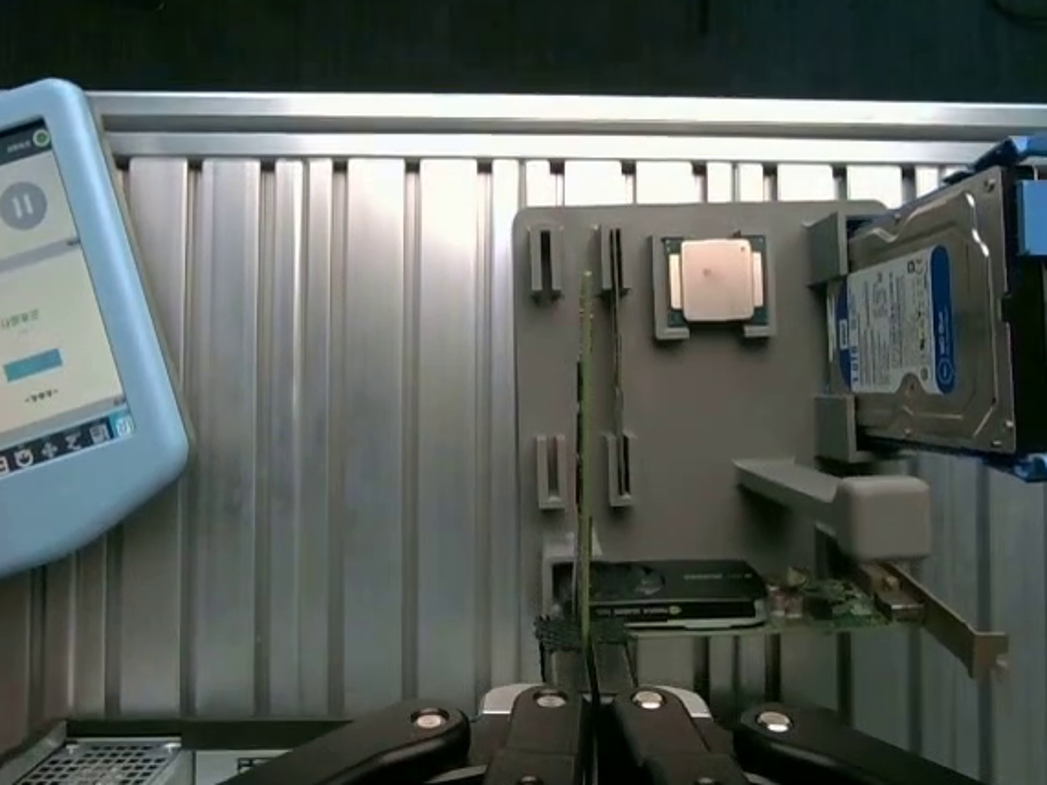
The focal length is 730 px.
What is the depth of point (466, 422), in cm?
39.3
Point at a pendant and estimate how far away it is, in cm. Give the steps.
Pixel: (37, 320)
Opposite edges: (76, 87), (76, 549)
Span in pixels = 549 - 87 = 462 px
True span ~ 22.7 cm
Distance from the camera = focal length * true span / span in pixels = 730 * 22.7 / 462 = 35.9 cm
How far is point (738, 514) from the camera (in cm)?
38.6
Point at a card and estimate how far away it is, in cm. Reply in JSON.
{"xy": [844, 602], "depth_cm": 33.4}
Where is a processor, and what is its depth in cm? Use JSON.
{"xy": [717, 281], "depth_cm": 37.6}
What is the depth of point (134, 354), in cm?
34.9
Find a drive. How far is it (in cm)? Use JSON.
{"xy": [936, 331], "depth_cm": 28.2}
